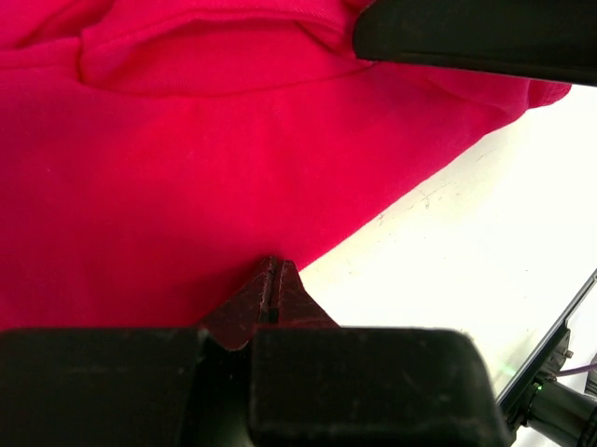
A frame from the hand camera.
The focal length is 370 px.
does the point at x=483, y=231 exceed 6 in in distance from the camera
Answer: yes
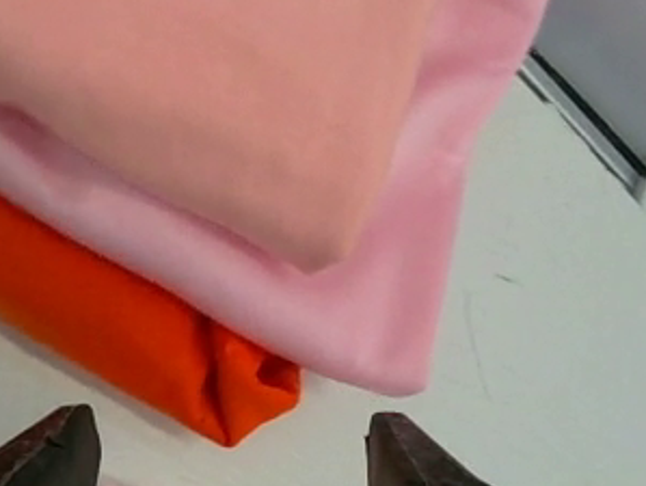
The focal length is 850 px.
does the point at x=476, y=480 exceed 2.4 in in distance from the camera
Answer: yes
